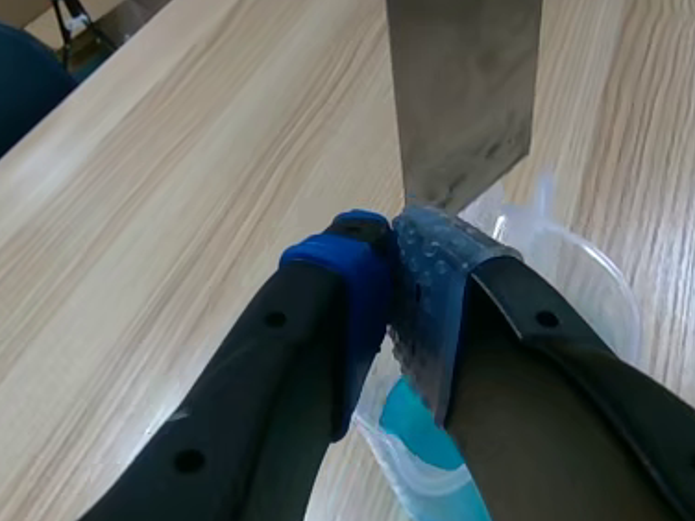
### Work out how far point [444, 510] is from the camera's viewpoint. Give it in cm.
22.8

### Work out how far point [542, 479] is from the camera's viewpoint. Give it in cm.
9.0

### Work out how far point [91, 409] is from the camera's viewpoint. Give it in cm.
33.7

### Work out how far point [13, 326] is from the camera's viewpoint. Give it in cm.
38.7

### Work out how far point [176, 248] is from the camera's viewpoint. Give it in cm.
40.5

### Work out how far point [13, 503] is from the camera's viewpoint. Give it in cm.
30.9

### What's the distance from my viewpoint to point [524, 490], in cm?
9.5

